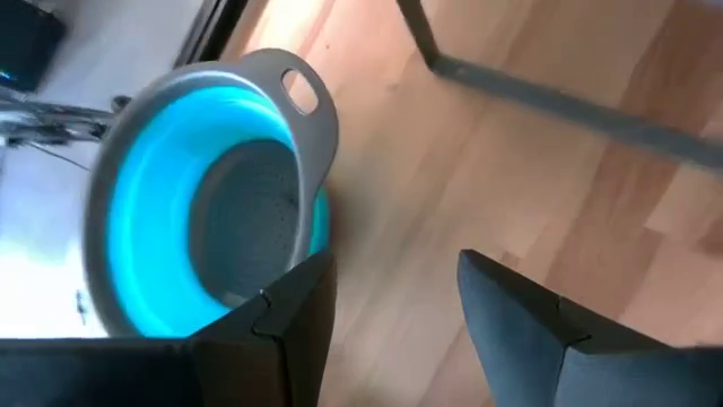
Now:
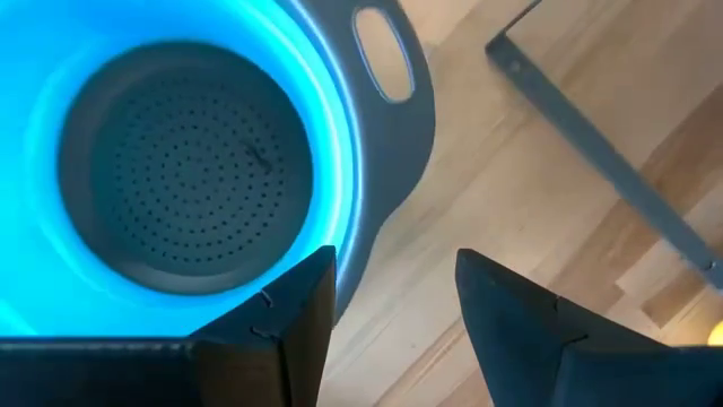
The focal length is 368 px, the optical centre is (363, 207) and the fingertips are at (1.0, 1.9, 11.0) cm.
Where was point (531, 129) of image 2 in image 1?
[493, 113]
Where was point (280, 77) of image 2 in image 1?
[285, 137]
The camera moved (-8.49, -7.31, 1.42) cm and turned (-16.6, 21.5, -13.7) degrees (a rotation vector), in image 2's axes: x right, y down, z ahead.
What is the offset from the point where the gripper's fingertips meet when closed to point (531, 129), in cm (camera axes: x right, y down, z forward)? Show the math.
Match in image 1: (493, 113)
Lens distortion: small
Corrected for the turn = (493, 113) rotated by (16.6, -21.5, 13.7) degrees = (388, 19)
Parallax in x = 388 - 531 = -143 px
Pixels from centre = 388 - 363 = 25 px
Depth = (focal length * move right - pixels from centre * move ahead) / parallax = (368 * (-8.49) - 25 * 1.42) / (-143) = (-3124.32 - 35.5) / (-143) = -3159.82 / (-143) = 22.1 cm
Right of the camera = (x - centre x) * depth / focal length = (531 - 363) * 22.1 / 368 = 10.1 cm
Down from the camera = (y - centre y) * depth / focal length = (129 - 207) * 22.1 / 368 = -4.7 cm
From the fingertips = (right, down, depth) - fingertips = (10.1, -4.7, 22.1) - (1.0, 1.9, 11.0) = (9.1, -6.6, 11.1) cm
Would closing now pinch that exact spot? no
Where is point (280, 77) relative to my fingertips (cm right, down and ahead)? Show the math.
Match in image 1: (285, 137)
Lens distortion: small
Corrected for the turn = (285, 137) rotated by (16.6, -21.5, 13.7) degrees = (140, -51)
Parallax in x = 140 - 280 = -140 px
Pixels from centre = 140 - 363 = -223 px
Depth = (focal length * move right - pixels from centre * move ahead) / parallax = (368 * (-8.49) - (-223) * 1.42) / (-140) = (-3124.32 - (-316.66)) / (-140) = -2807.66 / (-140) = 20.1 cm
Right of the camera = (x - centre x) * depth / focal length = (280 - 363) * 20.1 / 368 = -4.5 cm
Down from the camera = (y - centre y) * depth / focal length = (77 - 207) * 20.1 / 368 = -7.1 cm
From the fingertips = (right, down, depth) - fingertips = (-4.5, -7.1, 20.1) - (1.0, 1.9, 11.0) = (-5.5, -9.0, 9.1) cm
Would closing now pinch that exact spot? no
